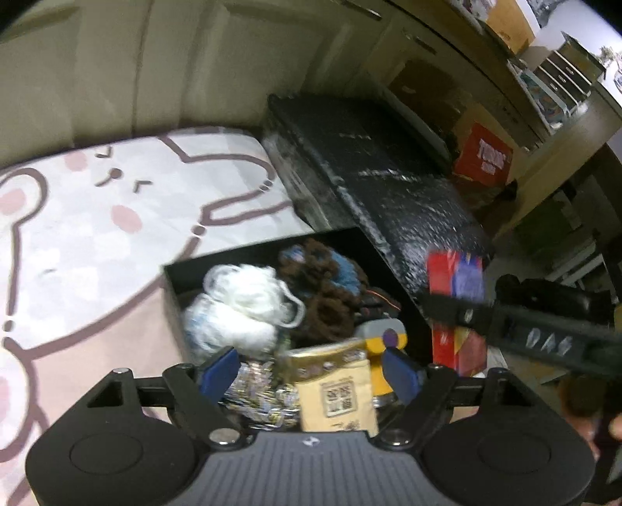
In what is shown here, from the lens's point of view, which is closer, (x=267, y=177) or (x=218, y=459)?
(x=218, y=459)

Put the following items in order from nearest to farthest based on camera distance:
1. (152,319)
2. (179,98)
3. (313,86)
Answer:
(152,319), (179,98), (313,86)

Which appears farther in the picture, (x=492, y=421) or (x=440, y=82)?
(x=440, y=82)

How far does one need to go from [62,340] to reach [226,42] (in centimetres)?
38.1

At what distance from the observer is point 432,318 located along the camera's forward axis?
0.553 ft

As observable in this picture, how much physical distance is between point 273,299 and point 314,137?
24.7 centimetres

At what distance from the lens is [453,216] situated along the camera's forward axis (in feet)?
1.206

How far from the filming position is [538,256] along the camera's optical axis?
120.3 cm

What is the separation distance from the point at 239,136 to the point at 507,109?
86.3 cm

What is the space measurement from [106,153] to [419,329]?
425mm

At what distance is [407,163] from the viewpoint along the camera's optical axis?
38.1cm

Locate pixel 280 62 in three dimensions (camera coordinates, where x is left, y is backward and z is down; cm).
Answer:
(4.2, -32.9, -32.3)

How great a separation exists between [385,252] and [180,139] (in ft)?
1.020

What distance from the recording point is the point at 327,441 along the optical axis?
6.0 cm

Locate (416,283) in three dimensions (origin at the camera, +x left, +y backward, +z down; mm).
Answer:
(-109, -283, -1)

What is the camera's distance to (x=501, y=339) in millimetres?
117

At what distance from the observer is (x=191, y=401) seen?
0.075 metres

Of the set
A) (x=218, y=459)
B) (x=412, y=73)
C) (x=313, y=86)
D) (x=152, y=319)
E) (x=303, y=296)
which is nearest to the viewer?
(x=218, y=459)

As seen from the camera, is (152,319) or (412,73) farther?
(412,73)

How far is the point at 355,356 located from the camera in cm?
19.3

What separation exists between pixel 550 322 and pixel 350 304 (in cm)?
13.2

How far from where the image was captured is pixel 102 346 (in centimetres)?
18.9

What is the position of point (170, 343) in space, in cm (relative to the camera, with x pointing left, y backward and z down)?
(11.5, -21.7, 4.9)
